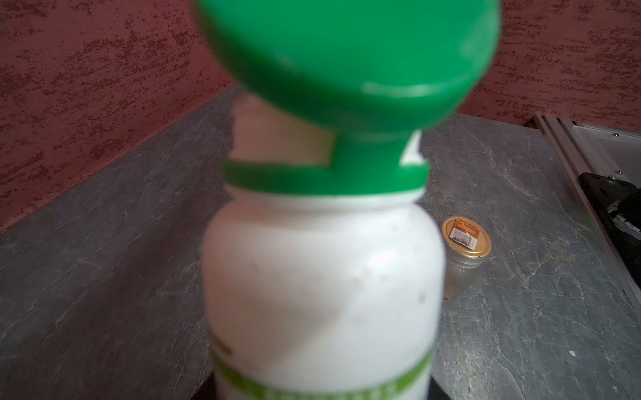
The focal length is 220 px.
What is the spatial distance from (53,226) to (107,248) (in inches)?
3.49

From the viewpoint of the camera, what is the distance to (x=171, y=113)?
1.547 feet

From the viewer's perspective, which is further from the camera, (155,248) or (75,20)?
(75,20)

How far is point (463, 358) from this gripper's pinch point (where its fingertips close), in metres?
0.197

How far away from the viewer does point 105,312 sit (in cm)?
22.3

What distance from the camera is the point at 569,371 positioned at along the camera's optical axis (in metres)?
0.203

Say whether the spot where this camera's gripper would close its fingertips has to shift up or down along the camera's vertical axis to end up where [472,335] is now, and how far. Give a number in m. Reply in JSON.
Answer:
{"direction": "down", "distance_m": 0.075}

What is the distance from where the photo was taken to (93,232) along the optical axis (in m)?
0.282

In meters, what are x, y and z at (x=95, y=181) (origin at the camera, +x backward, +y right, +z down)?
(-0.339, -0.334, -0.024)

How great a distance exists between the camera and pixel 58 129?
0.317m

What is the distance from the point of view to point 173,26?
42.6 cm

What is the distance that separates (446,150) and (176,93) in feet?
1.807

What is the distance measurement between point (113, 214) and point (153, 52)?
0.940 feet

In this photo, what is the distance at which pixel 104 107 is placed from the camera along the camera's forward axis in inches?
14.25

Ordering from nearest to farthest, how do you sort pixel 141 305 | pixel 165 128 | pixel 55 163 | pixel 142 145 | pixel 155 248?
pixel 141 305 < pixel 155 248 < pixel 55 163 < pixel 142 145 < pixel 165 128

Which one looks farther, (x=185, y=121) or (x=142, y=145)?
(x=185, y=121)

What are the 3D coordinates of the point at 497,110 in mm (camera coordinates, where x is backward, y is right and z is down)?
(-552, 440, -202)

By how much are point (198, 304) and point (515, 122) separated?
29.30 inches

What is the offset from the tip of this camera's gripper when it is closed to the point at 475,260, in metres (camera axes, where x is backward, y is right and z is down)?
(-0.077, 0.120, -0.007)

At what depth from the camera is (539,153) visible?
0.427 m

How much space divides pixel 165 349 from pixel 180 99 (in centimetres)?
45.5

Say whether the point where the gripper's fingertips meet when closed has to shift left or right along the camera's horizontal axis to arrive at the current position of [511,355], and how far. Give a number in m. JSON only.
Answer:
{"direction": "right", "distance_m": 0.182}

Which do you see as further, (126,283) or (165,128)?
(165,128)

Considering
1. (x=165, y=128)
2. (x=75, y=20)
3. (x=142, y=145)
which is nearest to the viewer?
(x=75, y=20)

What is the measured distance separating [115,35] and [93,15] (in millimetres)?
31

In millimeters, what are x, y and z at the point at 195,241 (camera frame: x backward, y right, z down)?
(-279, -151, 50)

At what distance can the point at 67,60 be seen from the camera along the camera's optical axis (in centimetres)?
30.7
